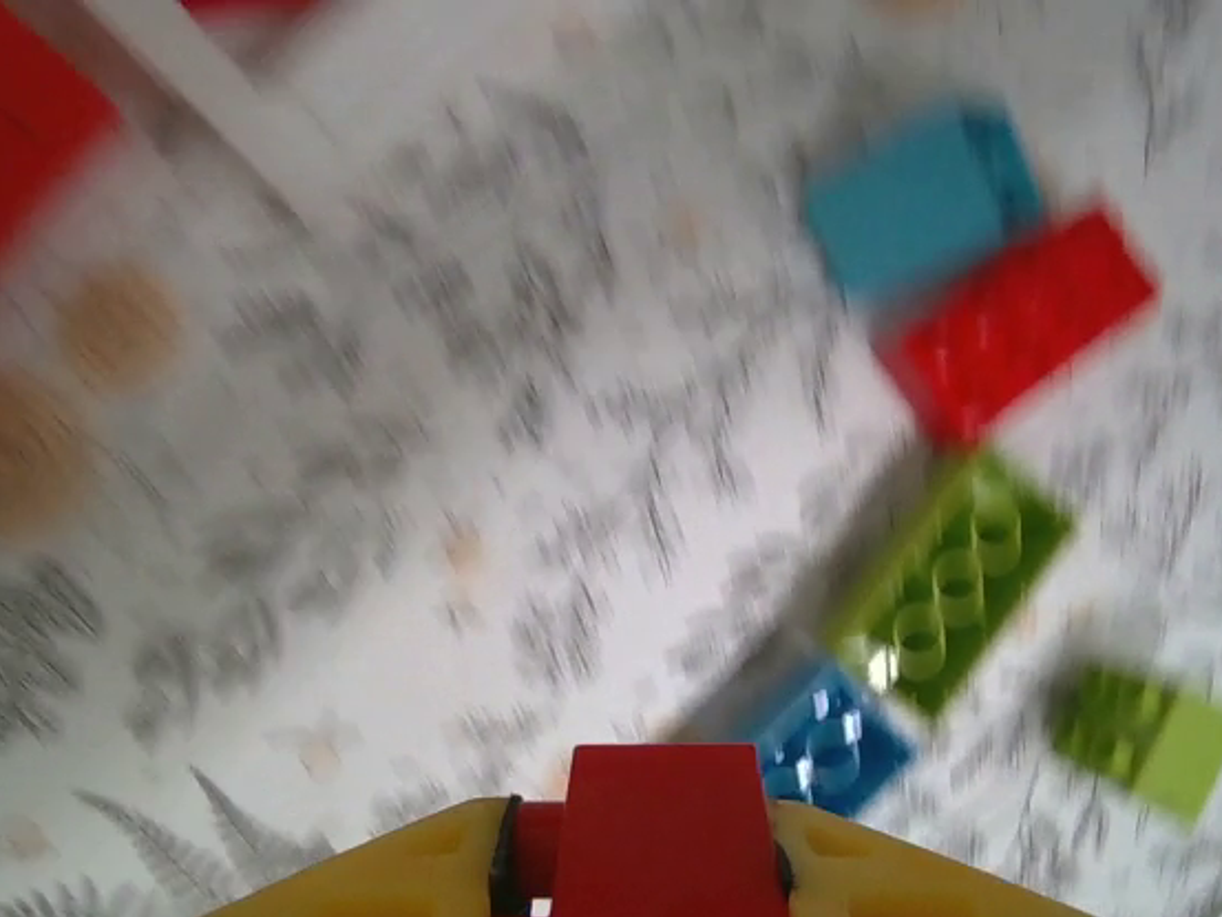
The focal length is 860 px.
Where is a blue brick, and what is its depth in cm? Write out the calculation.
Position in the image: (911, 211)
Edge pixels: (822, 251), (1022, 151)
Apparent span = sqrt((1022 - 822)^2 + (251 - 151)^2) = 224 px
Actual span: about 5.6 cm
Depth = focal length * actual span / apparent span = 860 * 5.6 / 224 = 21.5 cm
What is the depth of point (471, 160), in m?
0.212
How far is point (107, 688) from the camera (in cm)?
20.9
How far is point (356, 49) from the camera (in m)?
0.208
